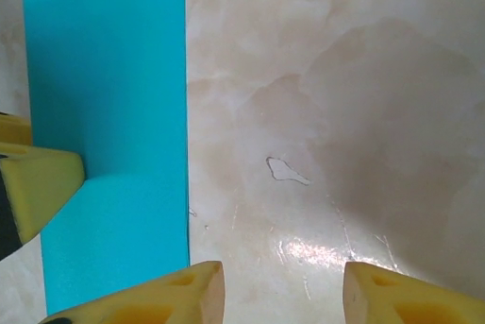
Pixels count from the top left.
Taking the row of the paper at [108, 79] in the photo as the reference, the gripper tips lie below it.
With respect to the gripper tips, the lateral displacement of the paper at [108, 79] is 3.0 in left.
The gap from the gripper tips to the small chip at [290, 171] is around 1.4 in.
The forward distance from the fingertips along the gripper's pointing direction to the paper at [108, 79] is 3.5 in.
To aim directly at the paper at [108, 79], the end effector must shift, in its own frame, up.
